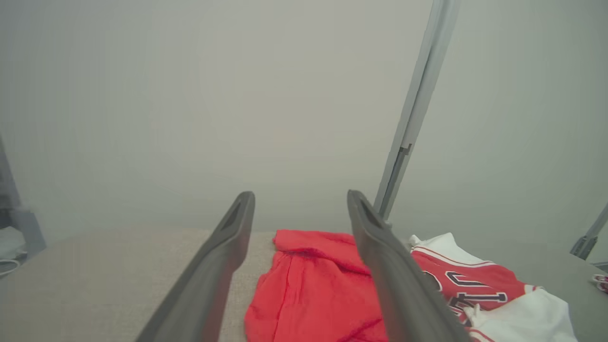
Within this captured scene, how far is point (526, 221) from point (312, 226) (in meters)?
0.797

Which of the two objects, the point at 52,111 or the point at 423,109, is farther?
the point at 423,109

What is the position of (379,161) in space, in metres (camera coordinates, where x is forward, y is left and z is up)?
(0.667, -0.216, 0.014)

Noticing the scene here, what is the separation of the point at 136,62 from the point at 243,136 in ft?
0.867

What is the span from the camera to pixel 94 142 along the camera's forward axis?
0.516m

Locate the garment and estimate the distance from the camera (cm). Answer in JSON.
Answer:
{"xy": [313, 290], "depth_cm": 28.5}

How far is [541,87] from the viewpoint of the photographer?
0.642 metres

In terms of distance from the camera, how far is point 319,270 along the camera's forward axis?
0.319m

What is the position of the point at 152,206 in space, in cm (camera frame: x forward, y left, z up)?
(59.5, 38.4, -10.3)

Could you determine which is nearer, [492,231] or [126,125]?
[126,125]

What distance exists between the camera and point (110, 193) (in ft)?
1.850

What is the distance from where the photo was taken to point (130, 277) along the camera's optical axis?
0.278 metres

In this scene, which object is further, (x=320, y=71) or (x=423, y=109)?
(x=423, y=109)

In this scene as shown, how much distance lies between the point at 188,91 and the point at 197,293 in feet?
1.782

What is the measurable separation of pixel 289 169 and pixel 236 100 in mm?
217

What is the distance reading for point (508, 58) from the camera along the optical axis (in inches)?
23.73

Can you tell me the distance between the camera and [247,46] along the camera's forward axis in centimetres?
50.5

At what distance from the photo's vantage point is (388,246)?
0.074m
